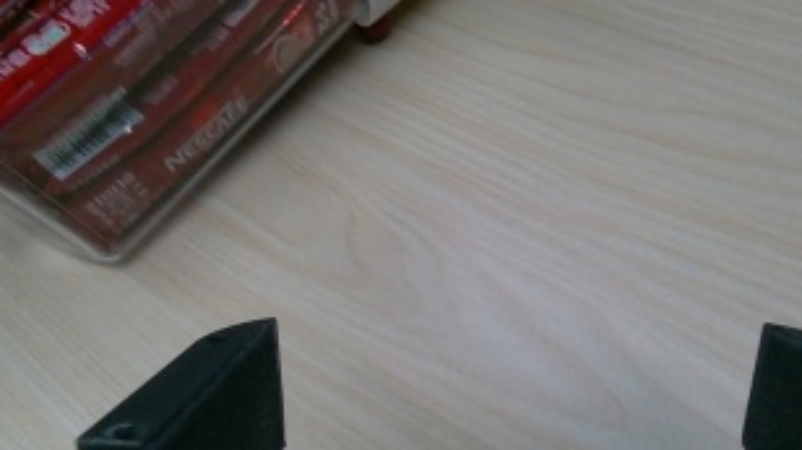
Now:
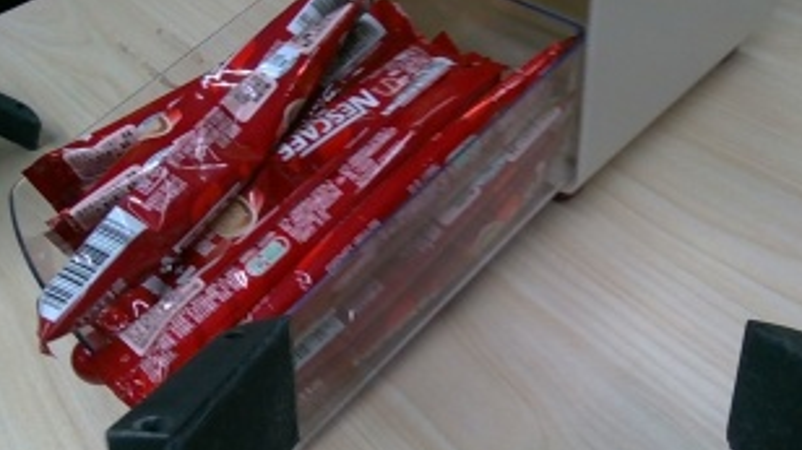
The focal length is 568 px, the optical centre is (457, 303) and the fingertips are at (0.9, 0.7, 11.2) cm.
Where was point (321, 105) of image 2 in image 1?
out of view
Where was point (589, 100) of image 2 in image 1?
out of view
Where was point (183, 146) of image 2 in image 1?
out of view
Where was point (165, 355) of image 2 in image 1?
out of view
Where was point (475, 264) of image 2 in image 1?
[279, 83]
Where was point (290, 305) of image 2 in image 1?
[68, 69]
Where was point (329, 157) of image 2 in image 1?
out of view
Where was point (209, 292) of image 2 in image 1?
out of view
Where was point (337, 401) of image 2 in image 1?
[159, 209]
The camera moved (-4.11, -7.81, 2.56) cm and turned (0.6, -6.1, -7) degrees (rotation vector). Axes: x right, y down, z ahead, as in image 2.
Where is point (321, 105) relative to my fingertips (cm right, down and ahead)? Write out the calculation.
Match in image 1: out of view, so can't triangulate
Depth by eye ≈ 19.4 cm
Right of the camera = (x − centre x) × depth ÷ focal length = (321 − 457) × 19.4 ÷ 568 = -4.6 cm
Down from the camera = (y − centre y) × depth ÷ focal length = (105 − 303) × 19.4 ÷ 568 = -6.8 cm
Offset = (right, down, depth) − fingertips = (-4.6, -6.8, 19.4) − (0.9, 0.7, 11.2) = (-5.5, -7.5, 8.2) cm
Is that point where the fingertips would close? no
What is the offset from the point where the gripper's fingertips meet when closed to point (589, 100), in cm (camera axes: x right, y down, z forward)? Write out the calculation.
Match in image 1: out of view, so can't triangulate
Depth by eye ≈ 18.7 cm
Right of the camera = (x − centre x) × depth ÷ focal length = (589 − 457) × 18.7 ÷ 568 = 4.3 cm
Down from the camera = (y − centre y) × depth ÷ focal length = (100 − 303) × 18.7 ÷ 568 = -6.7 cm
Offset = (right, down, depth) − fingertips = (4.3, -6.7, 18.7) − (0.9, 0.7, 11.2) = (3.4, -7.4, 7.5) cm
Is that point where the fingertips would close? no
